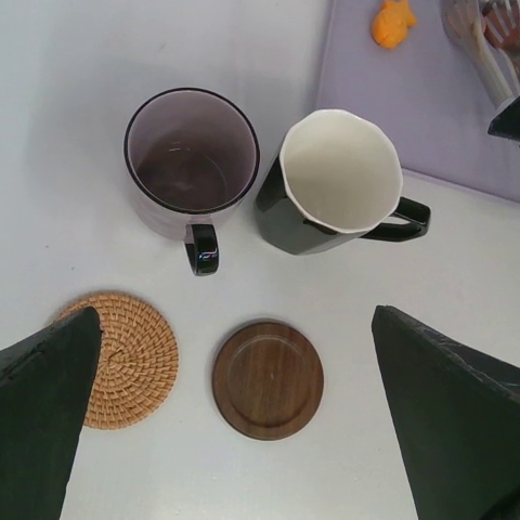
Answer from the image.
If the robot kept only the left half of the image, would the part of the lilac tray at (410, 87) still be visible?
no

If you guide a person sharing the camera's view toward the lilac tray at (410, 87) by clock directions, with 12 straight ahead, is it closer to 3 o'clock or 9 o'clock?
3 o'clock

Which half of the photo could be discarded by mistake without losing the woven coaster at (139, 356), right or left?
right

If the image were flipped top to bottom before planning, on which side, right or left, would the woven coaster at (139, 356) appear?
left

